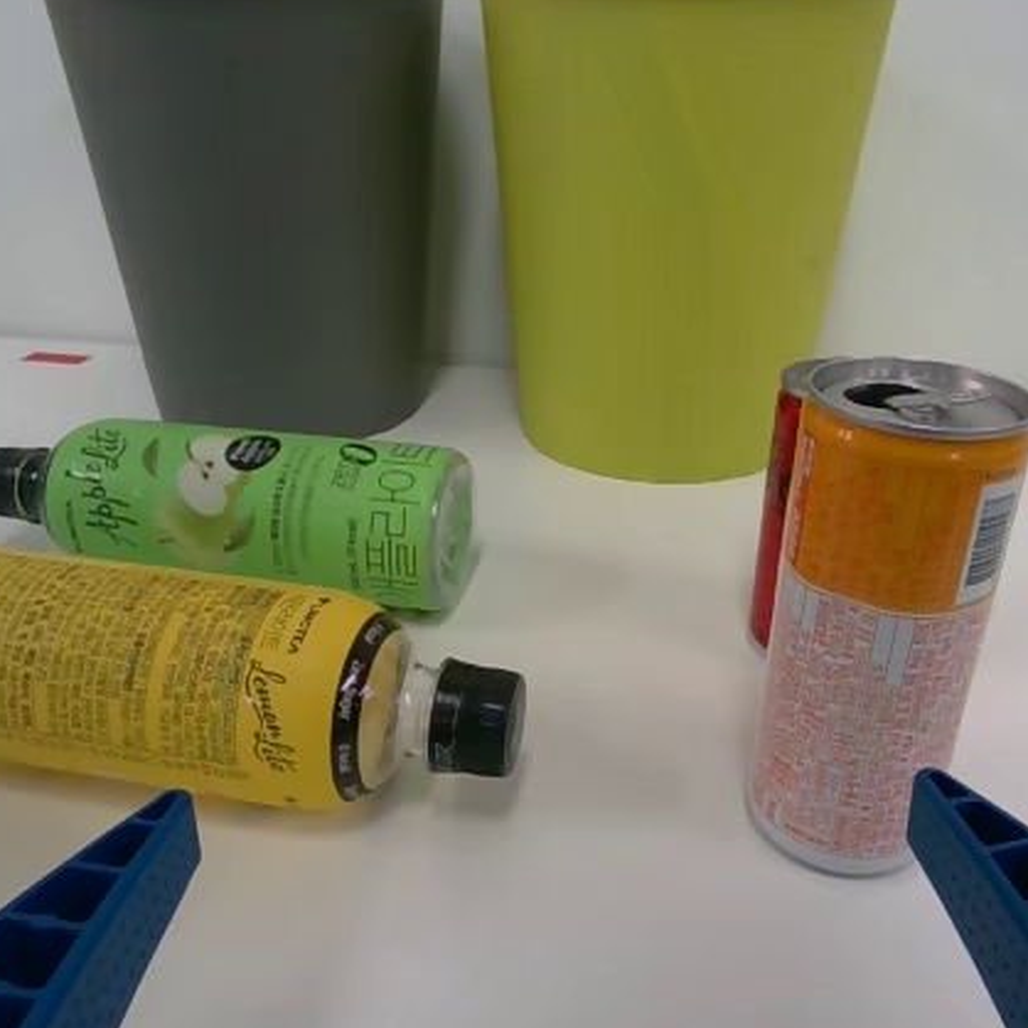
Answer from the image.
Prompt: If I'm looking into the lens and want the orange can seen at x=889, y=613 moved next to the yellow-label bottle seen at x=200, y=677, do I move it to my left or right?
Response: Right

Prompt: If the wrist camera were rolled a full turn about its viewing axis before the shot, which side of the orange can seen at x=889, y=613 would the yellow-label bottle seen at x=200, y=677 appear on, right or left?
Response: Left

